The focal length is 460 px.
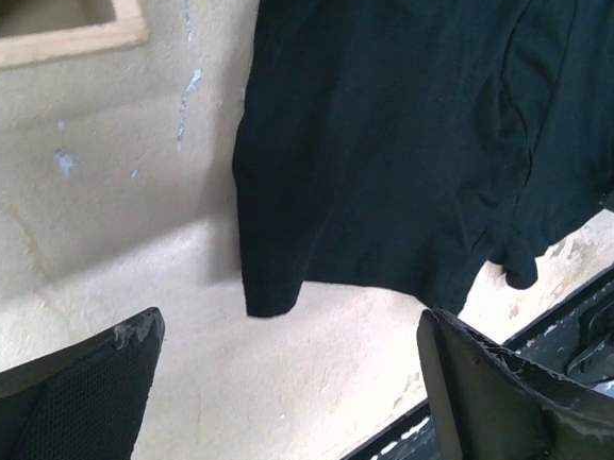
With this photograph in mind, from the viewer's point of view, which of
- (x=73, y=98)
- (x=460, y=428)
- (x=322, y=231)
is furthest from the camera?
(x=322, y=231)

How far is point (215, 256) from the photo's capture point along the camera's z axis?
0.200 metres

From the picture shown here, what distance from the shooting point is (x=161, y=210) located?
18.2cm

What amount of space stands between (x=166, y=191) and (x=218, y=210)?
23 millimetres

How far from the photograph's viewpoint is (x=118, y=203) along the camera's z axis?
173 mm

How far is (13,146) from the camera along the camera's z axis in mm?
151

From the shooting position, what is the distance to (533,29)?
10.30 inches

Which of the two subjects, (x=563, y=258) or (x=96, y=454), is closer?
(x=96, y=454)

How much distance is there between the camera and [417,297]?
27.2cm

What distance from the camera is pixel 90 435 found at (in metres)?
0.100

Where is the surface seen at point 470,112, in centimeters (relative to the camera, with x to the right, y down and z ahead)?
(9.2, -6.6, 25.5)

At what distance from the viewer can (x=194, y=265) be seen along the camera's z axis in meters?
0.196

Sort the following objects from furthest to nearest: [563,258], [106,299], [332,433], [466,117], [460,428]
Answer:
1. [563,258]
2. [332,433]
3. [466,117]
4. [106,299]
5. [460,428]

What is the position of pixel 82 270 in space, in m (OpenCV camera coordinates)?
(-0.084, 0.015, 0.173)

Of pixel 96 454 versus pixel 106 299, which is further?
pixel 106 299

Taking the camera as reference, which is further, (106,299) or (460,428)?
(106,299)

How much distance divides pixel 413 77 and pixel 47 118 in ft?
0.526

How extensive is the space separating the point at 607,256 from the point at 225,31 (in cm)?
39.7

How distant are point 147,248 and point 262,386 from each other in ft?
0.324

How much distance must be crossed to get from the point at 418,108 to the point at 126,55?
140 mm

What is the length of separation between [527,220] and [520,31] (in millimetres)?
124

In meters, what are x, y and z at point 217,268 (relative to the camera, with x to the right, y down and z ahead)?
(-0.039, 0.017, 0.202)

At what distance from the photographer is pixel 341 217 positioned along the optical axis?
22.6cm
